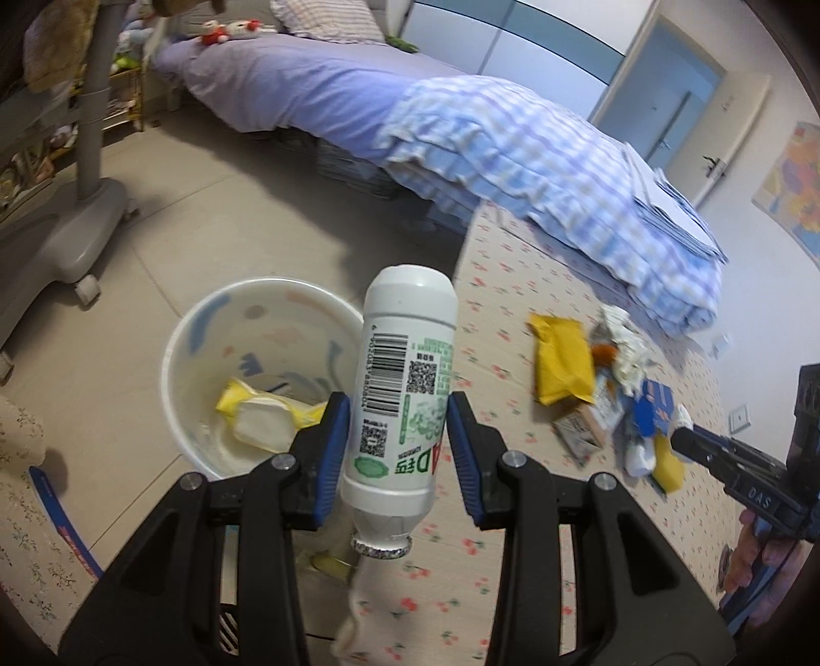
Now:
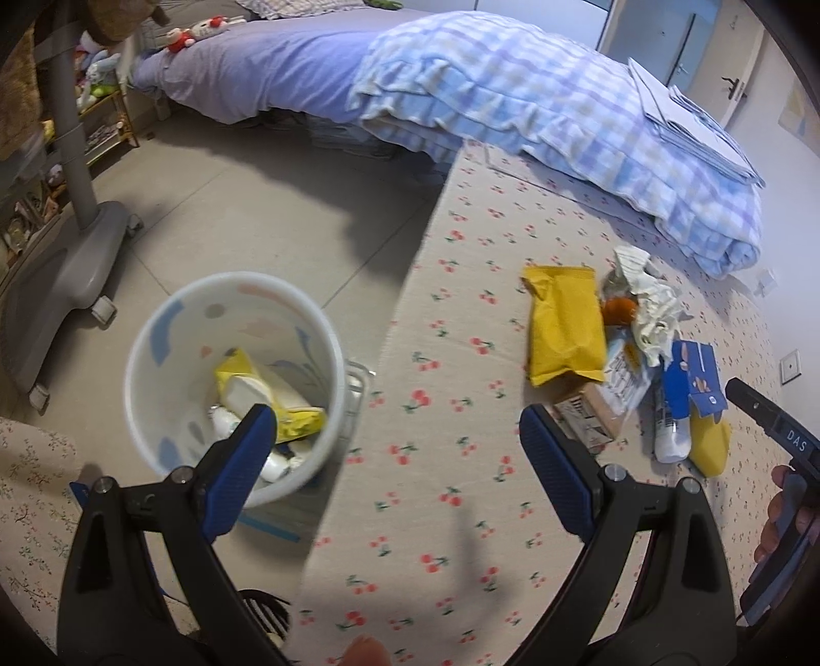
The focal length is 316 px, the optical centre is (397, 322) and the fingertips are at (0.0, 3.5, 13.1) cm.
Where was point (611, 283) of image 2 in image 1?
[596, 333]
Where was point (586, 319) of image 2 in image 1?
[580, 357]
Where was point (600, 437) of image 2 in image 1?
[590, 447]
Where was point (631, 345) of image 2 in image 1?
[610, 381]
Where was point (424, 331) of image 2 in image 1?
[459, 356]
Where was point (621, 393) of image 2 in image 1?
[605, 414]
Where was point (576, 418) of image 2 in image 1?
[572, 433]
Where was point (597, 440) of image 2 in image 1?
[587, 450]
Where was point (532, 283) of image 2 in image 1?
[536, 328]
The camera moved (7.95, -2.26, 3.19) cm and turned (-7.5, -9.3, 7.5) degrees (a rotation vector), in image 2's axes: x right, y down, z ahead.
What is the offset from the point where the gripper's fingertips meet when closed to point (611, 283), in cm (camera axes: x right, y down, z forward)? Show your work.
Match in image 1: (596, 333)
Lens distortion: too large to triangulate
Estimated depth ≈ 22.1 cm
Right of the camera ≈ 18.0 cm
Down from the camera ≈ -3.3 cm
Offset = (right, down, depth) − fingertips = (18.0, -3.3, 22.1) − (0.0, 3.5, 13.1) = (18.0, -6.8, 9.0) cm
Between the fingers? no
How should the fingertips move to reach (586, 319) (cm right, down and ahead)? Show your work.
Match in image 1: (580, 357)
Lens distortion: too large to triangulate
Estimated depth ≈ 20.7 cm
Right of the camera ≈ 14.2 cm
Down from the camera ≈ -0.2 cm
Offset = (right, down, depth) − fingertips = (14.2, -0.2, 20.7) − (0.0, 3.5, 13.1) = (14.2, -3.7, 7.6) cm
Between the fingers? no
